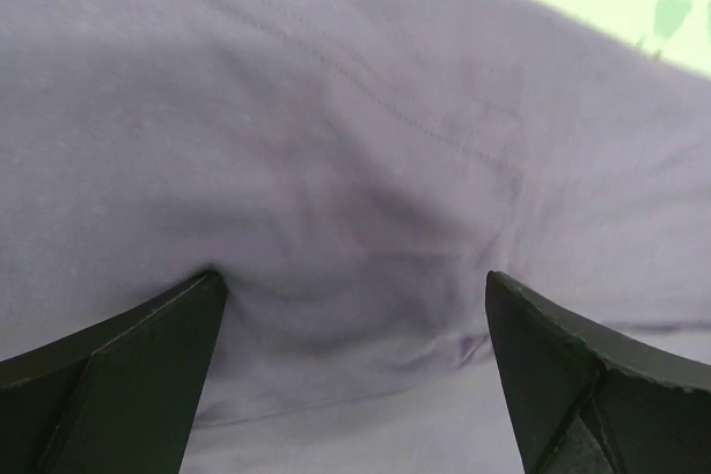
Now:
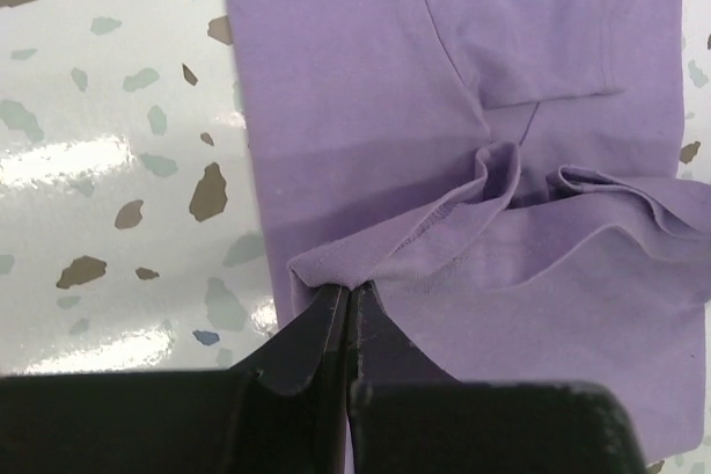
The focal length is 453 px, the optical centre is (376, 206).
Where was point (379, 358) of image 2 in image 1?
on the gripper
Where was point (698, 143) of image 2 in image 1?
out of view
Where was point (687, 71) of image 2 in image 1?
out of view
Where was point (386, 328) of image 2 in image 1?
on the gripper
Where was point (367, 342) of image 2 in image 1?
on the gripper
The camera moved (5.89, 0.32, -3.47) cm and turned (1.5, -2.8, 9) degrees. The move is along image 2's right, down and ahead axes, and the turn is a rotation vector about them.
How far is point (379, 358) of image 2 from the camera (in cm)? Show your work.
Match in image 1: it moves with the camera, so can't triangulate
Depth ≈ 7.9 cm
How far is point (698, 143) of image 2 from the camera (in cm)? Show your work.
Match in image 1: out of view, so can't triangulate
Depth ≈ 27.3 cm
